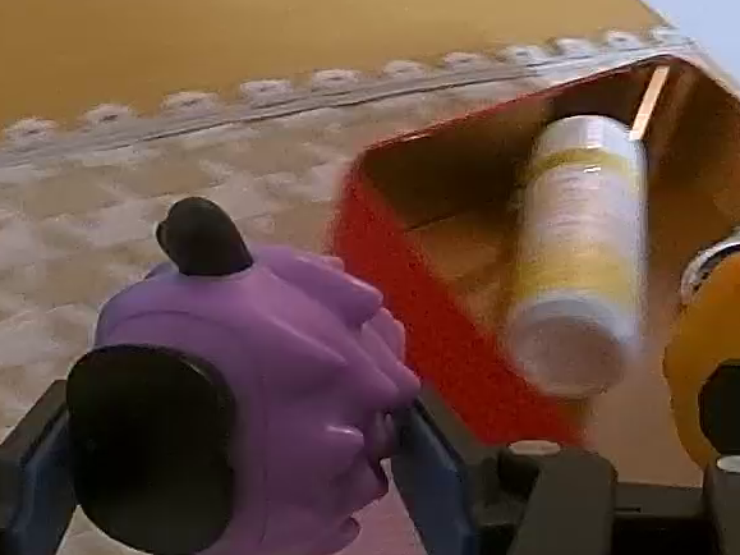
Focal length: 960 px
Query: If a sensor reports each object's distance from the lens in meters, which reading would be lower, the purple toy or the white bottle at [573, 304]?
A. the purple toy
B. the white bottle
Result: A. the purple toy
Query: Using clock directions with 12 straight ahead, is the purple toy nearer 3 o'clock or 9 o'clock for someone in front of the camera facing it?
A. 9 o'clock
B. 3 o'clock
Result: B. 3 o'clock
Query: If a bug swapped left and right in a detector, which object would it wrongly call the right one, the purple toy or the white bottle at [573, 304]?
A. the purple toy
B. the white bottle
Result: A. the purple toy
Query: In a depth visualization where nearer surfaces are drawn brighter, which would appear darker, the white bottle at [573, 304] or the purple toy?
A. the white bottle
B. the purple toy
Result: A. the white bottle
